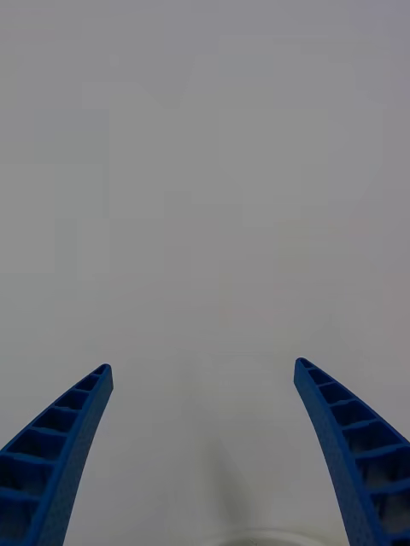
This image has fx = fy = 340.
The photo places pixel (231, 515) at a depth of 227 mm.
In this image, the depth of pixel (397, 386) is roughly 227 mm.
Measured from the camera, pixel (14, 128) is 281 mm away.
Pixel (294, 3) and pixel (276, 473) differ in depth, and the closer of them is pixel (276, 473).
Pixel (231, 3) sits 283 mm from the camera.
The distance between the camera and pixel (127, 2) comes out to 289 mm.
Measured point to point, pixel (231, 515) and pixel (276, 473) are 42 mm apart.
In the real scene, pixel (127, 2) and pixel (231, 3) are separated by 90 mm, point to point.
